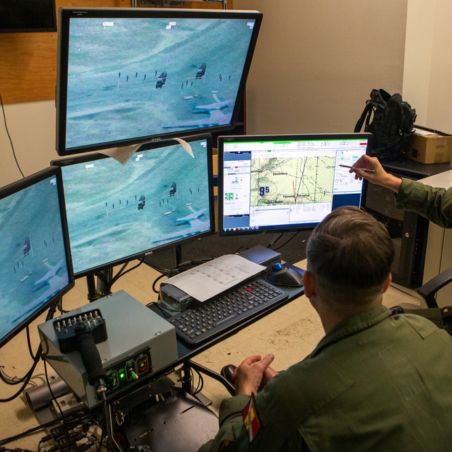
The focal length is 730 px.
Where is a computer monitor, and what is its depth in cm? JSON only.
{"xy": [150, 73], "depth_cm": 222.7}
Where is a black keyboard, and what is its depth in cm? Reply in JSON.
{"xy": [226, 310], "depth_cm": 225.3}
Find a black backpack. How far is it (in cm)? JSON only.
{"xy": [387, 125], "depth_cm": 368.1}
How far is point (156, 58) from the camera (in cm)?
220.8
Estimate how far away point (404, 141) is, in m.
3.73
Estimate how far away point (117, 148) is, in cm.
226.4
